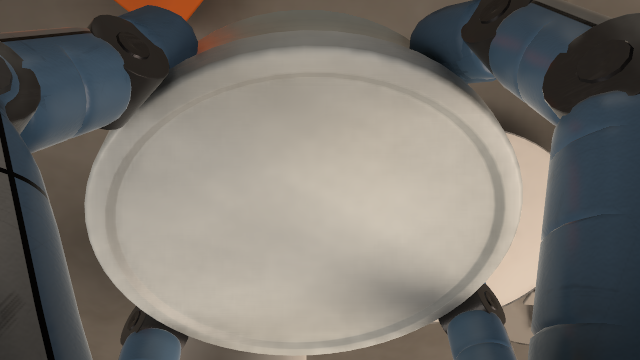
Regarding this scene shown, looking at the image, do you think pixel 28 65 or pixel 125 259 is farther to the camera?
pixel 125 259

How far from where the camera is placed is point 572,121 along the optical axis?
6.3 cm

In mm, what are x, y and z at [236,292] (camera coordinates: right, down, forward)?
(-25, 34, 140)

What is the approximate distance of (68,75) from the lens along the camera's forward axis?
73 mm

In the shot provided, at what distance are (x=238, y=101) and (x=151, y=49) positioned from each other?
20 millimetres

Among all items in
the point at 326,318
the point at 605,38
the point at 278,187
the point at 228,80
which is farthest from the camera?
the point at 326,318

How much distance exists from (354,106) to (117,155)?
53mm

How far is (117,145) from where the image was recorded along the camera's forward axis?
0.101m

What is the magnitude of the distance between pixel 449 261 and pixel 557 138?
7.8cm

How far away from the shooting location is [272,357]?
284 millimetres

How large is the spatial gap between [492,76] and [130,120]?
0.256 ft

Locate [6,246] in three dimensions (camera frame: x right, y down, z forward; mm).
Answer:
(-33, 7, 49)

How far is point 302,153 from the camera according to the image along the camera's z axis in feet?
0.354

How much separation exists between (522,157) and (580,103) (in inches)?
9.99

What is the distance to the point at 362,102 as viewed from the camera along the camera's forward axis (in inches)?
3.94

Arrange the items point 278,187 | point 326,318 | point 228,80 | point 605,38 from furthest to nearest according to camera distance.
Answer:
1. point 326,318
2. point 278,187
3. point 228,80
4. point 605,38

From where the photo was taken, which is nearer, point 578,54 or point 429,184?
point 578,54

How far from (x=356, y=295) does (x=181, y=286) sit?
5.3cm

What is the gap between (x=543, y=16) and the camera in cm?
8.1

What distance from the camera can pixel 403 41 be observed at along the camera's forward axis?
12.0 cm

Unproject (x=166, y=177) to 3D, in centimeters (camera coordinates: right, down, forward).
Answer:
(-3.6, -0.1, 11.0)

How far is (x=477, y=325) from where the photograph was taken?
14.1 centimetres

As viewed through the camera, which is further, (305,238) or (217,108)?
(305,238)
